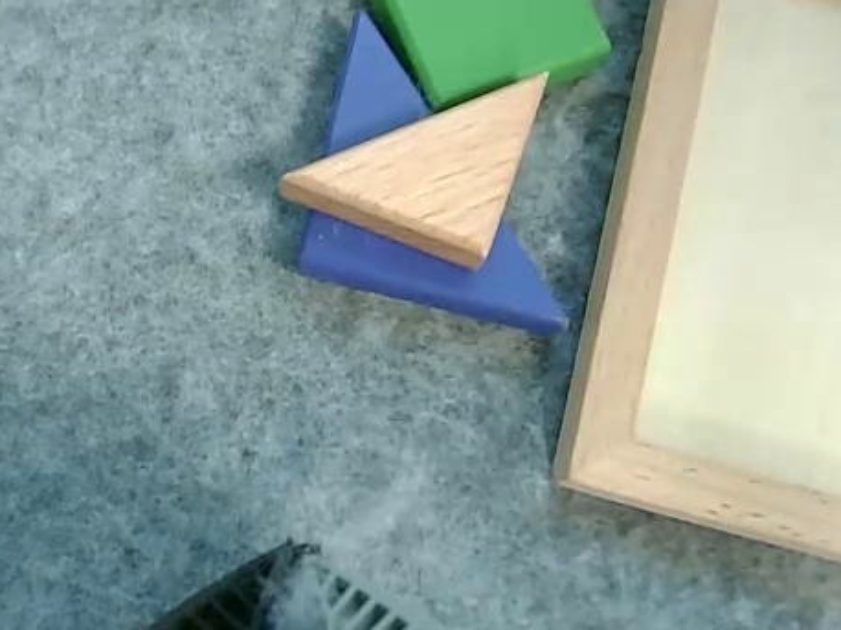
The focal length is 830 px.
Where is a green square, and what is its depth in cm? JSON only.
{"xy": [483, 35], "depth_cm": 14.5}
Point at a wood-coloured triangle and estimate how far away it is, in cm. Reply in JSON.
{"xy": [437, 173], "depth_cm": 13.2}
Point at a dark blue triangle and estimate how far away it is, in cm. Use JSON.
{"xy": [392, 256], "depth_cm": 13.7}
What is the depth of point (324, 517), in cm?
14.0
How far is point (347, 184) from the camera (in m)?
0.130
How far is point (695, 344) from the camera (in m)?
0.148
